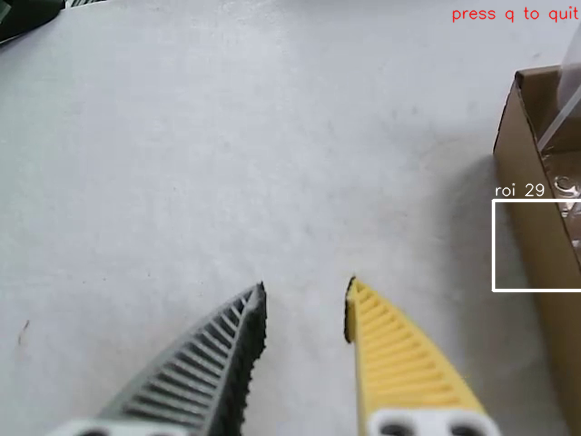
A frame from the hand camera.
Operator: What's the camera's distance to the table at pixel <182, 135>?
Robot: ~0.281 m
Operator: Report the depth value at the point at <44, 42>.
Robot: ~0.385 m
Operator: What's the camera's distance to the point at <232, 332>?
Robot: ~0.110 m
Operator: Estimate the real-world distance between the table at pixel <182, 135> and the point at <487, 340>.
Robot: ~0.219 m
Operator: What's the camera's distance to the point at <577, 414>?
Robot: ~0.145 m
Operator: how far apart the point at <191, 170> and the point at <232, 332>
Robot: ~0.171 m
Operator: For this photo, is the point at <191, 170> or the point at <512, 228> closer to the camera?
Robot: The point at <512, 228>
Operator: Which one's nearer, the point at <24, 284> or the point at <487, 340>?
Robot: The point at <487, 340>
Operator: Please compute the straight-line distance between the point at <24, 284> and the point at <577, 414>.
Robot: ~0.270 m
